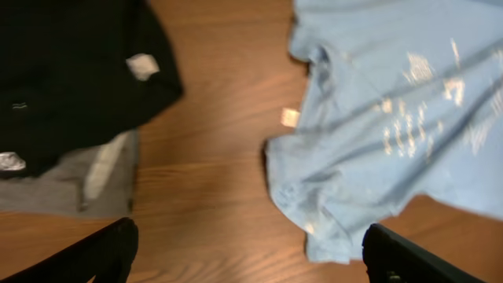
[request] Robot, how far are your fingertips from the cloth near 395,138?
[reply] 43.1cm
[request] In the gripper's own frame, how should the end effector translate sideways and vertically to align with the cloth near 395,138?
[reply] 24.9cm to the right; 11.7cm down
